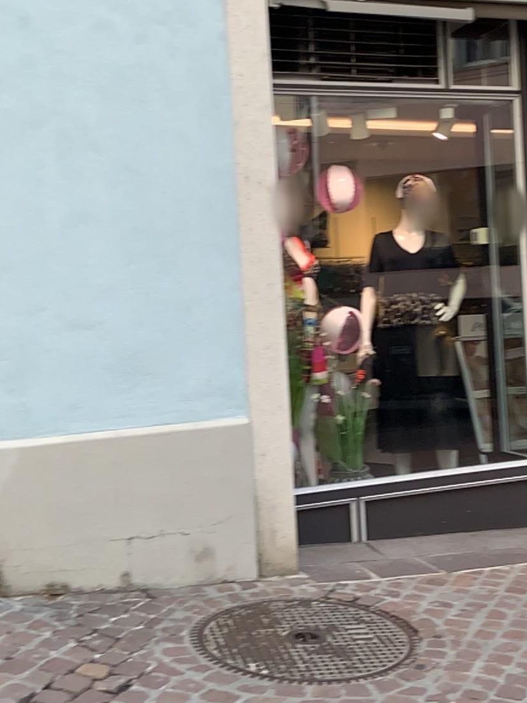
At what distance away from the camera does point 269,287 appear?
4.02 meters

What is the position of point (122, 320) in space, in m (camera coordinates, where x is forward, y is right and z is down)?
(3.84, -0.53, -0.12)

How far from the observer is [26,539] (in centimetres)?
374

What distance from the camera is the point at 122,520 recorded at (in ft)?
12.6

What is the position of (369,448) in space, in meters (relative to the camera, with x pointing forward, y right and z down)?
(4.91, 0.51, 0.47)

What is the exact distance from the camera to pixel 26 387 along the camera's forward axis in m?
3.75

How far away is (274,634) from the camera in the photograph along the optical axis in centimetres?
336

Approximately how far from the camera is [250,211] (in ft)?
13.0

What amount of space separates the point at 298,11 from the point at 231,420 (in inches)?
71.4

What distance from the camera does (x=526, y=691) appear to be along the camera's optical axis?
9.61 feet

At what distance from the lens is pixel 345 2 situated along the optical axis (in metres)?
4.30

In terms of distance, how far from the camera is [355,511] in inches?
182

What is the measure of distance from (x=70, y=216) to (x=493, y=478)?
2.39m

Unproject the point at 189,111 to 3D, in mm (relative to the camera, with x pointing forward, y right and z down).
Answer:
(3887, -287, -923)

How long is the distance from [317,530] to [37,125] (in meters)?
2.12

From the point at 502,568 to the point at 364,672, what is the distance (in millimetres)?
1227
